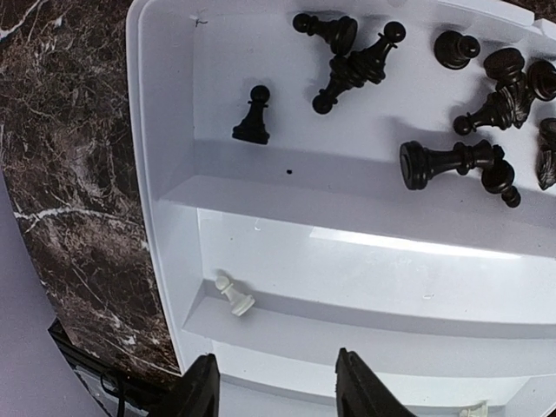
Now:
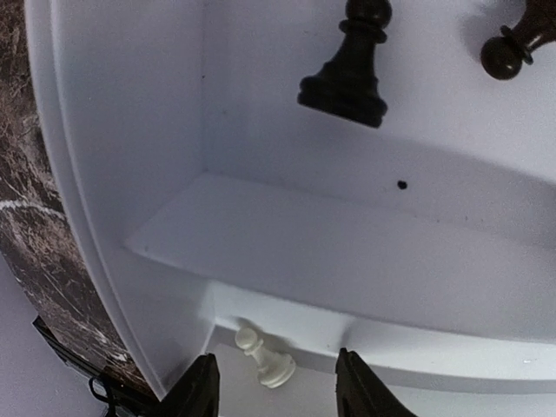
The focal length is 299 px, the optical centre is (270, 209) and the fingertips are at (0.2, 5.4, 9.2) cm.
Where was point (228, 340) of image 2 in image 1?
[212, 290]
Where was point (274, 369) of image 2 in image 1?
[240, 302]
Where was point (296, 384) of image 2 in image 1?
[258, 320]
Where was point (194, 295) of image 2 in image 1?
[190, 258]
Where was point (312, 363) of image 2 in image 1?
[267, 304]
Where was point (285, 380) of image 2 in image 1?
[247, 309]
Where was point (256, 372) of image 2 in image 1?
[230, 310]
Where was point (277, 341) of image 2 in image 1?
[241, 285]
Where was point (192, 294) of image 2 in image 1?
[190, 256]
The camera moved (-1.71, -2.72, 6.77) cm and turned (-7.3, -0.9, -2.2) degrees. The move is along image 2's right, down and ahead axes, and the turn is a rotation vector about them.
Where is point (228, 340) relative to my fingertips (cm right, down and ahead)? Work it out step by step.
In image 1: (212, 290)
Lens distortion: small
Corrected for the turn = (212, 290) rotated by (7.3, 0.9, 2.2) degrees = (216, 248)
Shift in y = 248 - 340 = -92 px
Pixels from centre = 248 - 209 = 39 px
Depth = (focal length · move down - pixels from centre · move ahead) / shift = (299 · (-2.72) - 39 · 6.77) / (-92) = (-813.28 - 264.03) / (-92) = -1077.31 / (-92) = 11.7 cm
Right of the camera ≈ -1.8 cm
Down from the camera ≈ 5.5 cm
From the fingertips = (right, down, depth) - fingertips = (-1.8, 5.5, 11.7) - (0.2, 5.4, 9.2) = (-2.0, 0.1, 2.5) cm
Between the fingers? no
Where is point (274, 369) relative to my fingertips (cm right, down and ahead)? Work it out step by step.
In image 1: (240, 302)
Lens distortion: too large to triangulate
Depth ≈ 9.9 cm
Right of the camera ≈ 0.2 cm
Down from the camera ≈ 5.9 cm
From the fingertips = (right, down, depth) - fingertips = (0.2, 5.9, 9.9) - (0.2, 5.4, 9.2) = (0.0, 0.5, 0.7) cm
Between the fingers? yes
